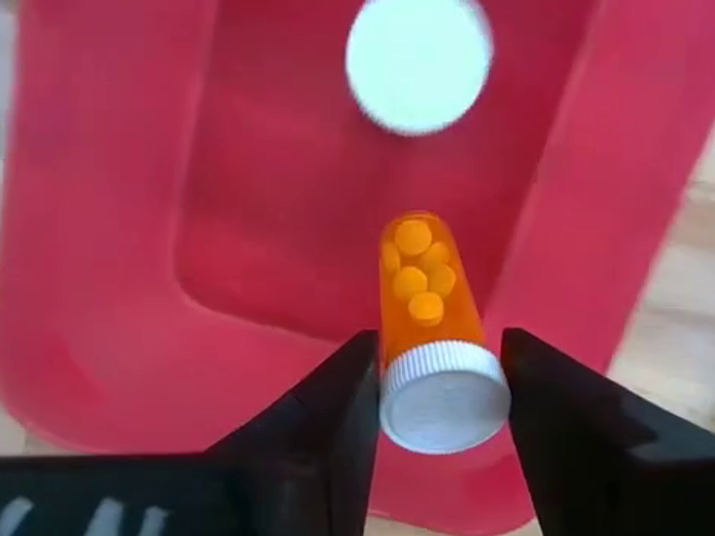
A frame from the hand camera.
How far from the tips of my gripper is the orange medicine bottle near (446, 393)? A rough figure will do. Write numbers in words.
Two centimetres
